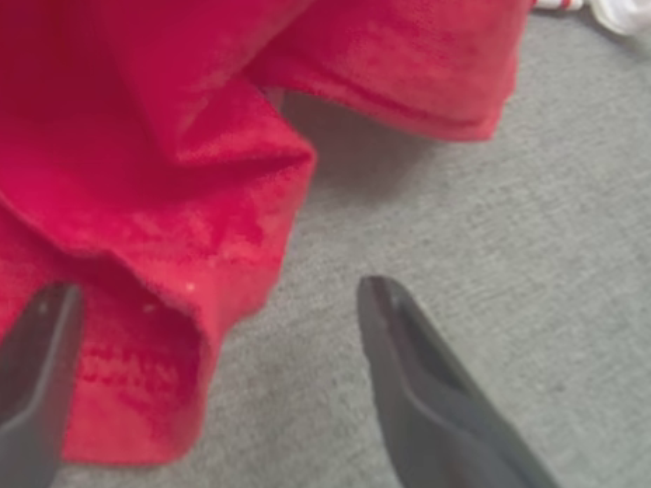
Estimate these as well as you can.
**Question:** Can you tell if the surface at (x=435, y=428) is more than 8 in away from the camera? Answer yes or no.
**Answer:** No.

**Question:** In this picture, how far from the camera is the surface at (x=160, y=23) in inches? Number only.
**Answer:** 3.5

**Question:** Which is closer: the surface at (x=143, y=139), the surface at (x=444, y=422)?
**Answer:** surface at (x=444, y=422)

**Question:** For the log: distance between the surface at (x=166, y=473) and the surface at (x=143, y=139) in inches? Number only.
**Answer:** 2.0

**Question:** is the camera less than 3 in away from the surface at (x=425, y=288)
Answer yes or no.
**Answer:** No.

